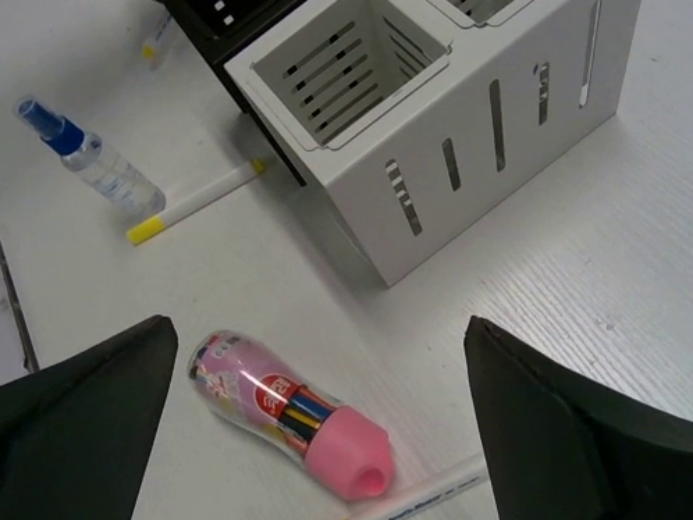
Operator: Is pixel (x=298, y=302) nearer than 20cm to the camera or not? Reply YES or NO.
Robot: NO
Operator: What is the depth value of pixel (x=439, y=427)?
Robot: About 30.9cm
Operator: Is pixel (x=361, y=441) nearer the camera than pixel (x=611, y=104) is? Reply YES or NO.
Robot: YES
Operator: How far into the scene is pixel (x=306, y=267), counting from the camera?
Robot: About 38.0cm
